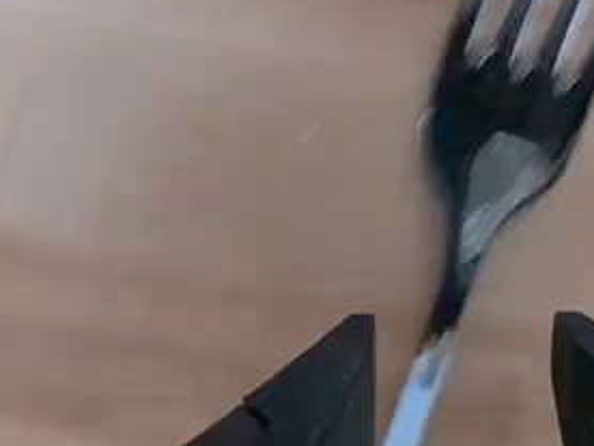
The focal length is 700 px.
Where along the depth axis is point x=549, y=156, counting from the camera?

~11.7 cm

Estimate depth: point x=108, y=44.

~12.4 cm

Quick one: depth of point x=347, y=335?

~9.4 cm

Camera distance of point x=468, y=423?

~13.4 cm

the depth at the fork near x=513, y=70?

~11.4 cm

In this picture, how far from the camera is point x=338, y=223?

~12.7 cm

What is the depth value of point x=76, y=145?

~13.0 cm

